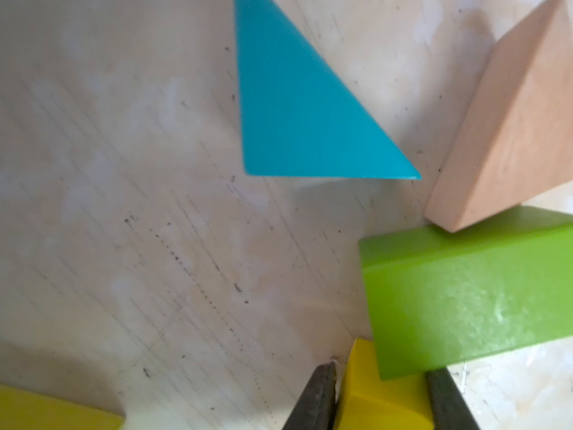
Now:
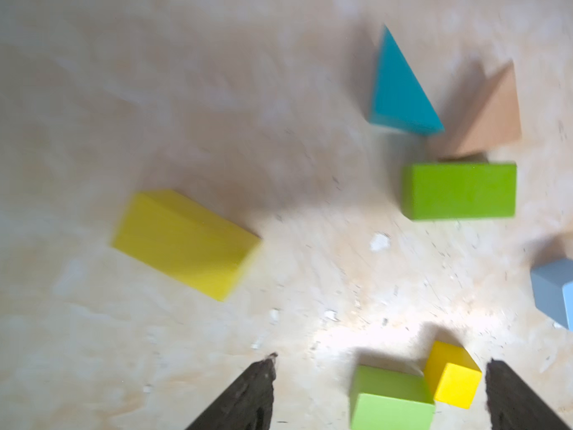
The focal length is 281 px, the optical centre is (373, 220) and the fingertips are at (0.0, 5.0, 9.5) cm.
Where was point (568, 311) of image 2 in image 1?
out of view
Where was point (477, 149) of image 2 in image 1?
[501, 209]
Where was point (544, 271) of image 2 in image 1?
out of view
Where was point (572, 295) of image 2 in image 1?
out of view
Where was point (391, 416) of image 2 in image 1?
out of view
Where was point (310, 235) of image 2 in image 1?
[211, 390]
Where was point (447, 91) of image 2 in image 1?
[423, 85]
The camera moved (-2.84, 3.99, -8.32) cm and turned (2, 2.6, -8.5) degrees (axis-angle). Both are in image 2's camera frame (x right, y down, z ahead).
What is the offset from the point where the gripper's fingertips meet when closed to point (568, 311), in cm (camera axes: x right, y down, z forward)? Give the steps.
Match in image 1: out of view, so can't triangulate
Estimated depth ≈ 17.2 cm
Right of the camera ≈ 11.9 cm
Down from the camera ≈ 5.3 cm
Offset = (right, down, depth) - fingertips = (11.9, 5.3, 17.2) - (0.0, 5.0, 9.5) = (11.9, 0.3, 7.7) cm
If I closed now, would that point be between the fingertips? no
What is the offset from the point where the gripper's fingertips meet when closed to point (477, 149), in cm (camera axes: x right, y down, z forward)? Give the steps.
Match in image 1: (501, 209)
Lens distortion: small
Corrected for the turn = (501, 209) rotated by (-2, -2.6, 8.5) degrees = (485, 237)
Shift in y = 237 - 149 = 88 px
Pixels from centre = 237 - 220 = 17 px
Depth = (focal length · move down - pixels from centre · move ahead) / shift = (281 · 3.99 - 17 · (-8.32)) / 88 = (1121.19 - (-141.44)) / 88 = 1262.63 / 88 = 14.3 cm
Right of the camera ≈ 5.3 cm
Down from the camera ≈ -3.4 cm
Offset = (right, down, depth) - fingertips = (5.3, -3.4, 14.3) - (0.0, 5.0, 9.5) = (5.3, -8.4, 4.8) cm
If I closed now, would that point be between the fingertips? no
